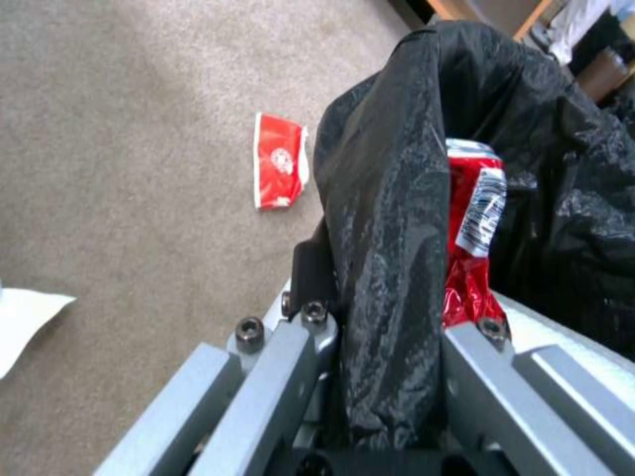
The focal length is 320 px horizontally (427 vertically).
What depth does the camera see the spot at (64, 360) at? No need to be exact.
Depth: 14 in.
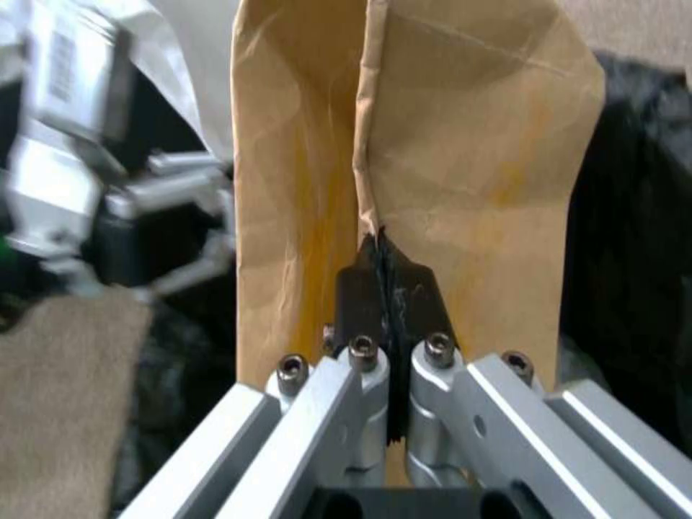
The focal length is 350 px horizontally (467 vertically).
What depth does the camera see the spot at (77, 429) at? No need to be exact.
Depth: 26 in.
